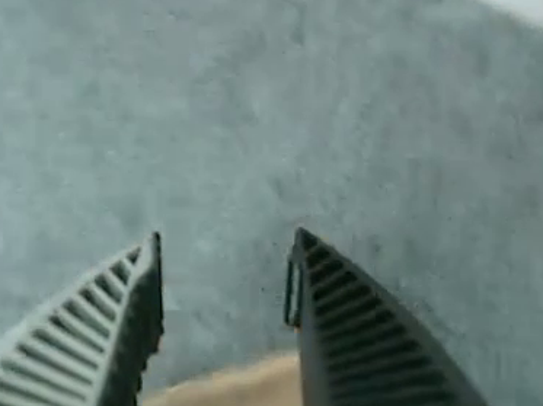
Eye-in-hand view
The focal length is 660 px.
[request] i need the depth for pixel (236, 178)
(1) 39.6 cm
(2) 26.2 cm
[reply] 2
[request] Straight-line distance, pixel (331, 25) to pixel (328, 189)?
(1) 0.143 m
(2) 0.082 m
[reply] 2
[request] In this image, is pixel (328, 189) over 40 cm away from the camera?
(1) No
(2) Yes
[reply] 1
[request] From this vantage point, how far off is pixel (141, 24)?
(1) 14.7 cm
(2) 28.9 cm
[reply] 2
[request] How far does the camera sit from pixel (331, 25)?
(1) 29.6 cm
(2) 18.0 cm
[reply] 1
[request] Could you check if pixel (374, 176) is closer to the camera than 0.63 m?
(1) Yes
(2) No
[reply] 1
